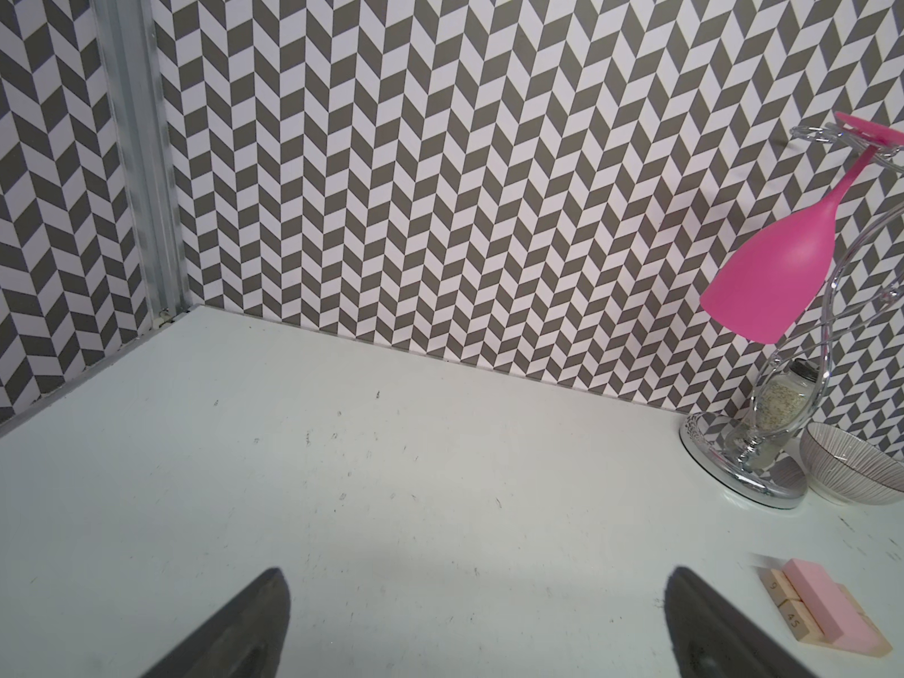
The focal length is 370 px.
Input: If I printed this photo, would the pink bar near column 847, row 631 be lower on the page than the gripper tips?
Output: yes
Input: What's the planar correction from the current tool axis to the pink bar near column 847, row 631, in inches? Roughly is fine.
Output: 11 in right and 8 in down
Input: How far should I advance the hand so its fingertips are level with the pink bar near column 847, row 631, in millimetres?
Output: 108 mm
